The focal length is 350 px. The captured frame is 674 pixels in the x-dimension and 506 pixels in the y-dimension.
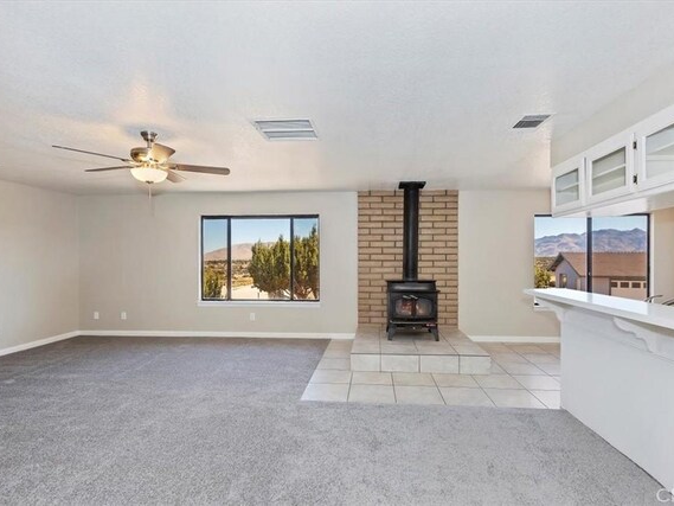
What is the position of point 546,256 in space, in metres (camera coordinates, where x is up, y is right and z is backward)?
(-0.05, 3.20, -5.29)

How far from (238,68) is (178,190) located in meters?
4.04

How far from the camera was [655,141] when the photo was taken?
1.80m

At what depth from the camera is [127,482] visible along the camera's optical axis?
2107 mm

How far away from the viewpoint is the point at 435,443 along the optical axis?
8.16 feet

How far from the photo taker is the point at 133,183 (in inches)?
195

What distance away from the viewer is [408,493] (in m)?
1.98

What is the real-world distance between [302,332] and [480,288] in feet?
9.36

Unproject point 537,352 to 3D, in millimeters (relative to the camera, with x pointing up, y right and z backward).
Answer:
(-1358, 2735, -4739)

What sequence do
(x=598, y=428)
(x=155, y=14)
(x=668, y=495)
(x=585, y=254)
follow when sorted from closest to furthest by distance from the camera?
(x=155, y=14), (x=668, y=495), (x=598, y=428), (x=585, y=254)

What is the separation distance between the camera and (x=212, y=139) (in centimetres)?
304

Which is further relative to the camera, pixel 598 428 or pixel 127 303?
pixel 127 303

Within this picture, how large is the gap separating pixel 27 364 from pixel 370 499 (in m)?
4.59

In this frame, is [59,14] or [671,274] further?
[671,274]

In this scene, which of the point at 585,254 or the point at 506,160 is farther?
the point at 585,254

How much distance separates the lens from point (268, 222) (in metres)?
5.80

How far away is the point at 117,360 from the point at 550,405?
485 centimetres

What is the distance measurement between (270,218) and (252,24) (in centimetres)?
431

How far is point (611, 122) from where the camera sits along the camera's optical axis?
2238 mm

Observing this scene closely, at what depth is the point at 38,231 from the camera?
5284 mm

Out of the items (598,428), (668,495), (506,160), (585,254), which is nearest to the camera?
(668,495)

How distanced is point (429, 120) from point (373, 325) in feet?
11.7

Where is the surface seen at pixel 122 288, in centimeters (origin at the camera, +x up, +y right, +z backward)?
(-58, -352, -588)
